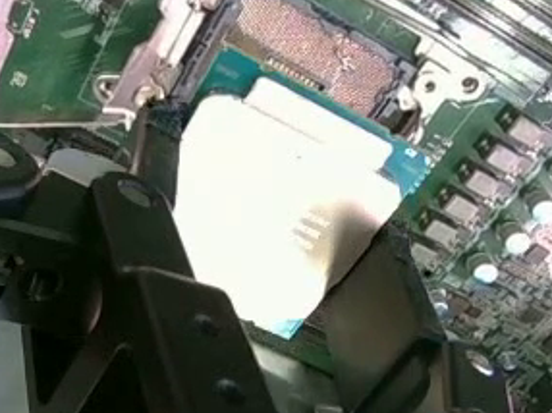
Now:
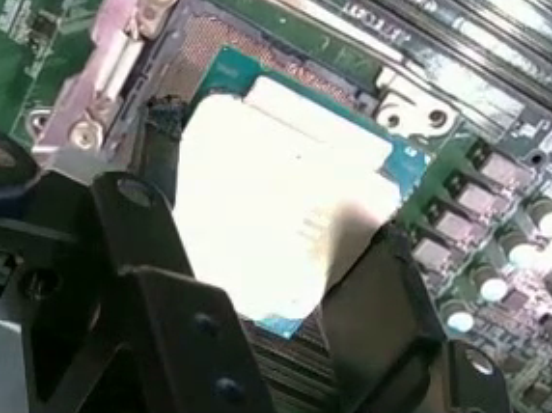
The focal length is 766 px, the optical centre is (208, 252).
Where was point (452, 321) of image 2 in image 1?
[478, 272]
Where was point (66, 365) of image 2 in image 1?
on the gripper
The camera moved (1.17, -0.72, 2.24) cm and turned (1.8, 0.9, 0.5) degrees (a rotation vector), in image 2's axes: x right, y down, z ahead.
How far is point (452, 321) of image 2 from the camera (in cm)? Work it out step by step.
In image 1: (478, 272)
Lens distortion: small
With the camera's turn undone = (478, 272) rotated by (-1.8, -0.9, -0.5) degrees = (465, 294)
Parallax in y = 294 - 321 = -27 px
Pixels from centre = 294 - 252 = 42 px
Depth = (focal length * move down - pixels from centre * move ahead) / parallax = (766 * (-0.72) - 42 * 2.24) / (-27) = (-551.52 - 94.08) / (-27) = -645.6 / (-27) = 23.9 cm
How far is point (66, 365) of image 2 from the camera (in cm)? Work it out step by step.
In image 1: it moves with the camera, so can't triangulate
Depth by eye ≈ 10.6 cm
